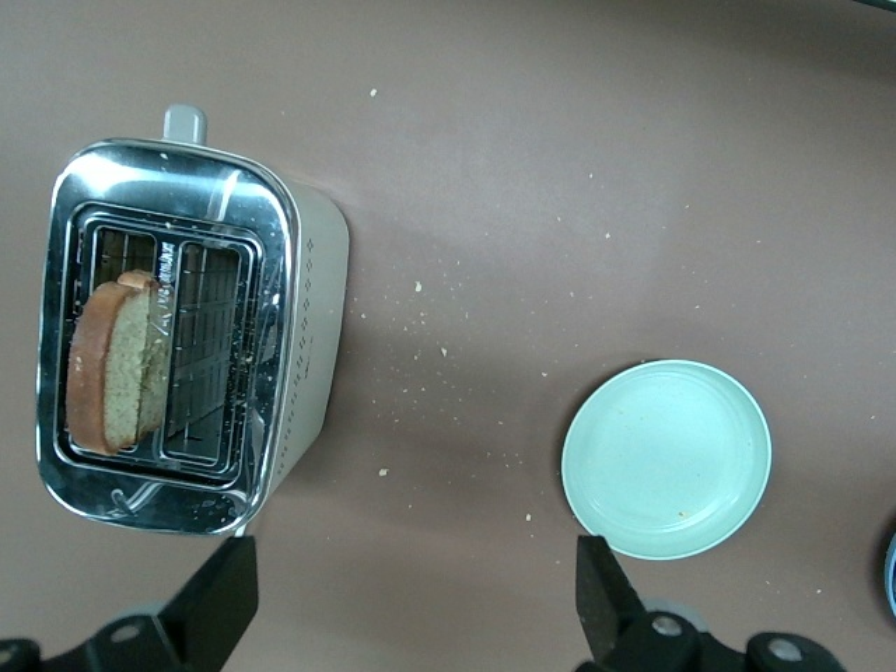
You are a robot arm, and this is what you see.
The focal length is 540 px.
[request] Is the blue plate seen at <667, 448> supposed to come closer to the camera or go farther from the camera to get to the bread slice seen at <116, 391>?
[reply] closer
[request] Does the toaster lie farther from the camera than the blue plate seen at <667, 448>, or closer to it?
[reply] closer
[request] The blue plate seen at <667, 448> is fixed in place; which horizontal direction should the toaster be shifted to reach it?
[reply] right
